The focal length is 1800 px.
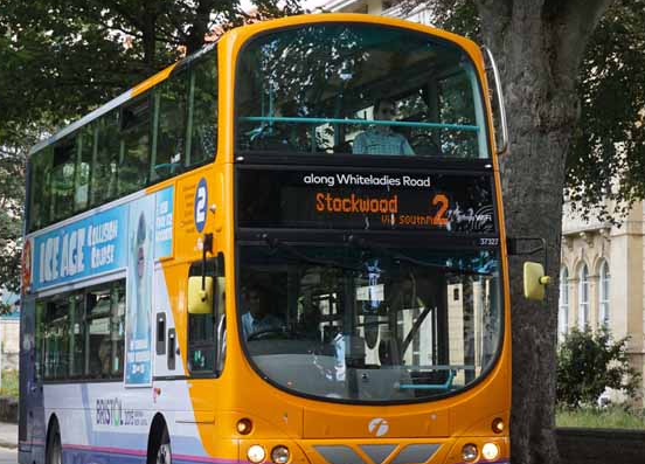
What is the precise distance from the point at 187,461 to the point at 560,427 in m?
12.9

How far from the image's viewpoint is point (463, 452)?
16.0m

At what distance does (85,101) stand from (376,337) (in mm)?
17683

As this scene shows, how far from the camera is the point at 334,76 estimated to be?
16.4 m

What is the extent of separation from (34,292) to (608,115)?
14.0 m

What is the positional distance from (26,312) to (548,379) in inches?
295

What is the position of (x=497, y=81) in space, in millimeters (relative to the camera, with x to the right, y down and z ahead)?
(1633, -1409, 16793)

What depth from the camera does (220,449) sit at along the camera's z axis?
15.6m

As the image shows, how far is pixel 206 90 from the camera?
16.7 meters

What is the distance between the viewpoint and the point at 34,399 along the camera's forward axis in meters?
23.7

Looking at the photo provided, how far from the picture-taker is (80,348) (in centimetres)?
2116

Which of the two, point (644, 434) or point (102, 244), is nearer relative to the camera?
point (102, 244)

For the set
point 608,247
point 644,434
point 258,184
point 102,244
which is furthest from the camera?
point 608,247

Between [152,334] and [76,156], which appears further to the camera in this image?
[76,156]

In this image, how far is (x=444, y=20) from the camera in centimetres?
3344

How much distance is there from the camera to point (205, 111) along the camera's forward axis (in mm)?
16619

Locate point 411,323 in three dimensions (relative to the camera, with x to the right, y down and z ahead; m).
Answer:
(0.79, 0.80, 15.85)

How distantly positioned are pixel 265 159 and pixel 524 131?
5.31 metres

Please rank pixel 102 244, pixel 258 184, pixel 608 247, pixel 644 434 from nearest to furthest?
pixel 258 184, pixel 102 244, pixel 644 434, pixel 608 247

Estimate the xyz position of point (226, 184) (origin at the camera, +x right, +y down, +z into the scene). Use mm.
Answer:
(-847, -421, 15777)

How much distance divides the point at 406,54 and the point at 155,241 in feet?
10.7

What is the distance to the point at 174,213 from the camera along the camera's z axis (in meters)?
17.4
